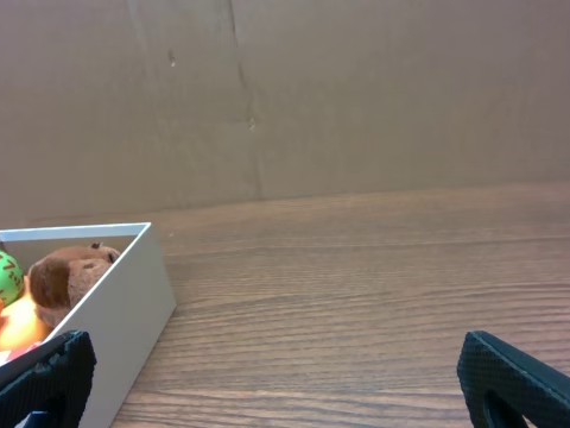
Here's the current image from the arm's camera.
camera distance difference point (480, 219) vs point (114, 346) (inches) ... 8.2
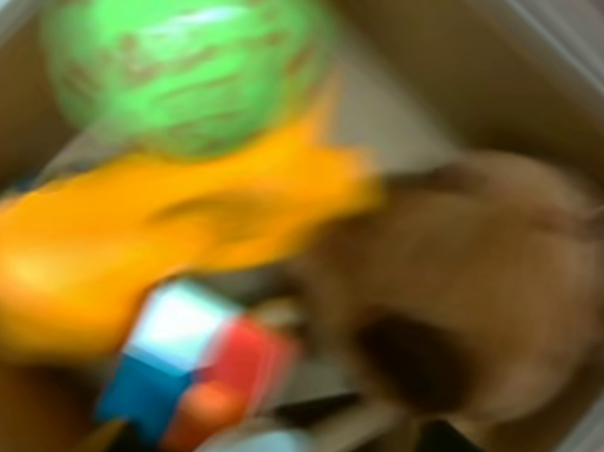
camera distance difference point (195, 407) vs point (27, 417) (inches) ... 0.9
